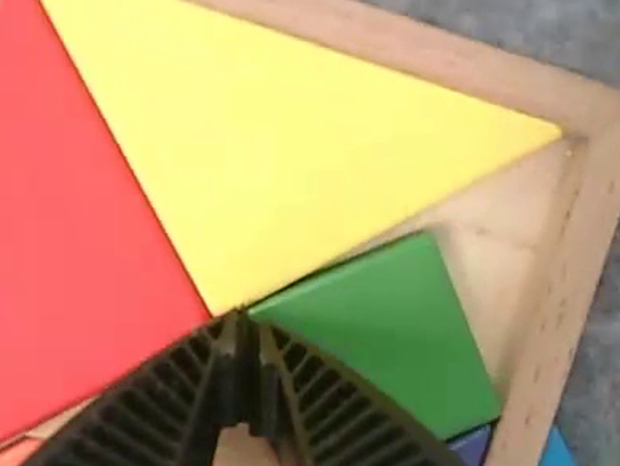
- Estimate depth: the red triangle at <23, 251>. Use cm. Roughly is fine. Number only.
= 12
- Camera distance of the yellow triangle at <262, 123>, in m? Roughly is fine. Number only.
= 0.12
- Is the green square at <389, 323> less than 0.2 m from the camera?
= yes
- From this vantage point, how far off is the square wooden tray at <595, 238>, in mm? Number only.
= 134
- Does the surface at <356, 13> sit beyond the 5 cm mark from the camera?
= yes
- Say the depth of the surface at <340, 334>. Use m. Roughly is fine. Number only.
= 0.13
